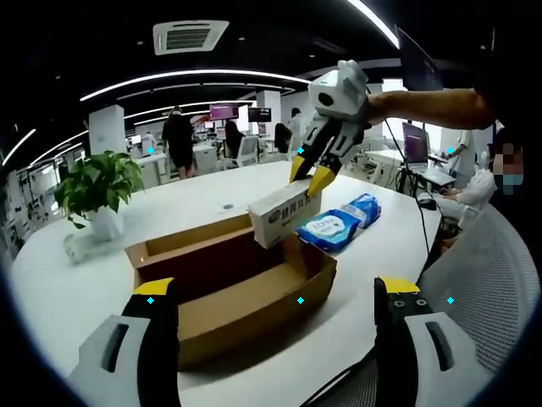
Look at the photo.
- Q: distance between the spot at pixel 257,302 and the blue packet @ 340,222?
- 11.8 inches
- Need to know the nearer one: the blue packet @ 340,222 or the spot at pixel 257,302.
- The spot at pixel 257,302
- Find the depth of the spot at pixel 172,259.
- 9.8 inches
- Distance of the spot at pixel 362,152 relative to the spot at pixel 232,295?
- 187.9 inches
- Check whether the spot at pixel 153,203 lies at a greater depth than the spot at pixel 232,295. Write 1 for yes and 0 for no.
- 1
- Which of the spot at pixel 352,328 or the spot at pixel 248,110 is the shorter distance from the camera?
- The spot at pixel 352,328
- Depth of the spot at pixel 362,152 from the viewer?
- 164.7 inches
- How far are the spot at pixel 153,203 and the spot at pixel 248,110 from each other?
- 139.0 inches
